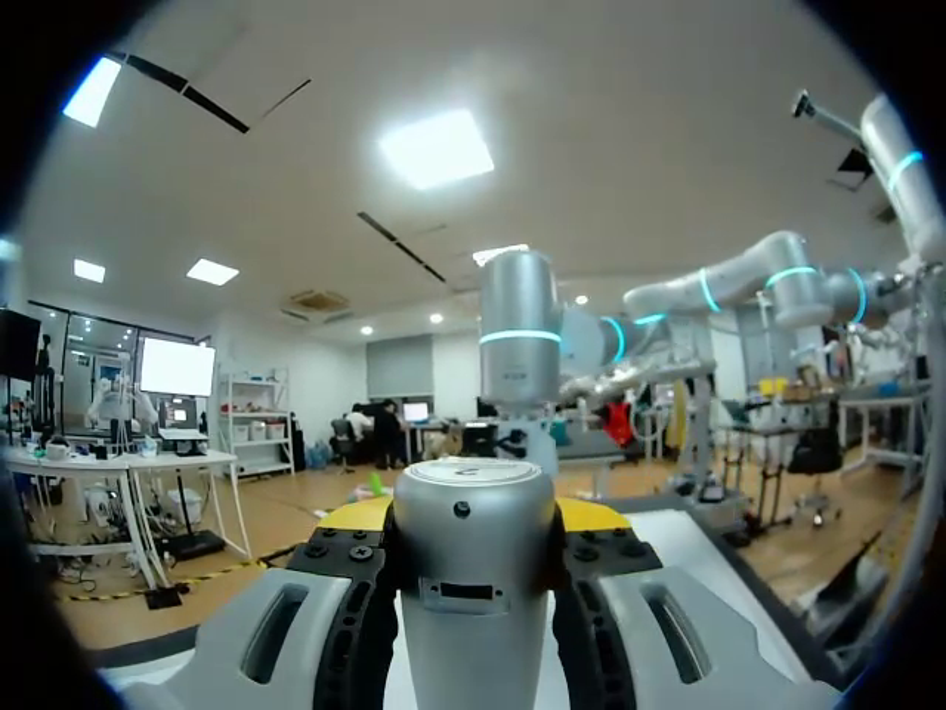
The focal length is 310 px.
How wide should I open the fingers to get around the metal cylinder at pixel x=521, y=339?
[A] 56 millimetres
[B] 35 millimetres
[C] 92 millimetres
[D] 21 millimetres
C
